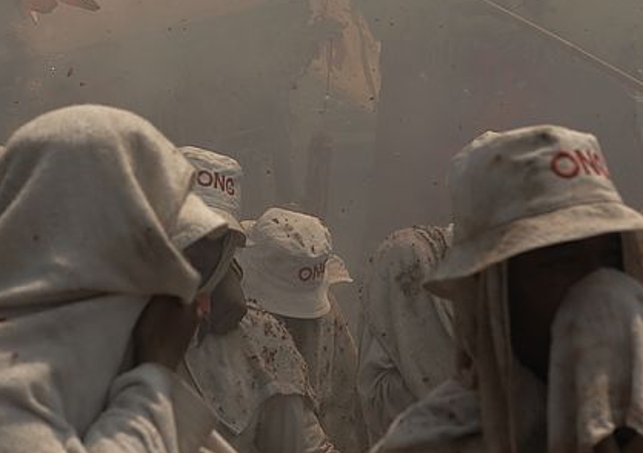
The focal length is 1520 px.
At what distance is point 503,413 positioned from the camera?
2416 millimetres

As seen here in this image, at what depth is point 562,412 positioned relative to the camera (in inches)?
91.6

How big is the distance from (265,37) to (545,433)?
37.0 ft

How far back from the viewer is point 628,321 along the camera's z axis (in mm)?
2330

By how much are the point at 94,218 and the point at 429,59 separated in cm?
1155

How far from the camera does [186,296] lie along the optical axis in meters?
2.48

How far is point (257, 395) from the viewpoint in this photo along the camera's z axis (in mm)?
4741

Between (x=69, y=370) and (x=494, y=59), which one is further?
(x=494, y=59)

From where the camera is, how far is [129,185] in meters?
2.41

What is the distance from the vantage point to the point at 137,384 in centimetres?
243

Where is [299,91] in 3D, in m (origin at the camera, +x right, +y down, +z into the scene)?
(-0.20, -1.20, 13.63)

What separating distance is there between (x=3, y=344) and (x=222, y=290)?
2.30 metres

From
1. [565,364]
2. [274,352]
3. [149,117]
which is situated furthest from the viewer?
[149,117]

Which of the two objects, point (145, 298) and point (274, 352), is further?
point (274, 352)

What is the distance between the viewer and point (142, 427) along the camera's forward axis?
2362 mm

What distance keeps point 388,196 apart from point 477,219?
11.0m

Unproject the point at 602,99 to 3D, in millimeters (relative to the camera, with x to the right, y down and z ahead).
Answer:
(2525, -1144, 13904)

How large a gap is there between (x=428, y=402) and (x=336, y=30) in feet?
37.7

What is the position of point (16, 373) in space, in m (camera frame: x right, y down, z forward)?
(-0.47, 0.22, 2.30)

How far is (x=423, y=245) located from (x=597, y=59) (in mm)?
8876

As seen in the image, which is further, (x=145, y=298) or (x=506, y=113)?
(x=506, y=113)

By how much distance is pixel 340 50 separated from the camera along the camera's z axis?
1393 cm

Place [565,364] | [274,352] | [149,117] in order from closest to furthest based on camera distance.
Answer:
[565,364], [274,352], [149,117]
